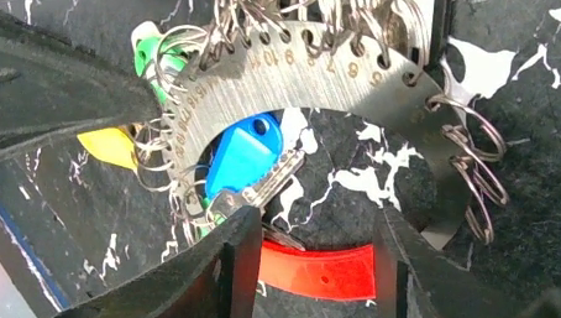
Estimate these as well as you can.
### Of the two, pixel (x=409, y=40) and pixel (x=79, y=232), which is closest to the camera?
[1] pixel (x=409, y=40)
[2] pixel (x=79, y=232)
[1] pixel (x=409, y=40)

### So how far away from us is pixel (x=164, y=120) in this picture?
[1] 17.8 inches
[2] 8.2 inches
[3] 12.1 inches
[4] 26.1 inches
[2] 8.2 inches

### Which is closer to where the photo was taken from, pixel (x=528, y=271) or pixel (x=156, y=52)?
[1] pixel (x=528, y=271)
[2] pixel (x=156, y=52)
[1] pixel (x=528, y=271)

### Calculate the distance from pixel (x=156, y=52) to pixel (x=528, y=271).
[1] 3.9 inches
[2] 6.0 inches
[2] 6.0 inches

